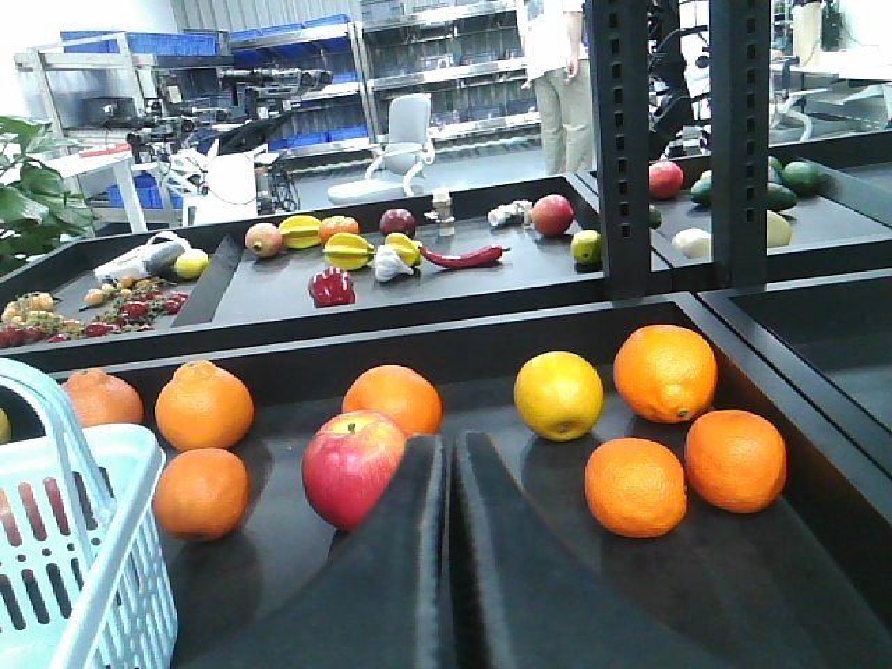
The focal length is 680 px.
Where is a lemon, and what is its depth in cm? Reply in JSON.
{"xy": [559, 389], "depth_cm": 63.6}
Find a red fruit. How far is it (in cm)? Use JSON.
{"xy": [666, 177], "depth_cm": 146.9}
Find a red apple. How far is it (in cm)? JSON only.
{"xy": [354, 453], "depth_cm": 54.6}
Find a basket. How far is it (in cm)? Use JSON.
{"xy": [57, 584], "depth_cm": 49.2}
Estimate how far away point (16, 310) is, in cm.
127.6
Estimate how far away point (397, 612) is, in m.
0.066
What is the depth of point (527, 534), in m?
0.083
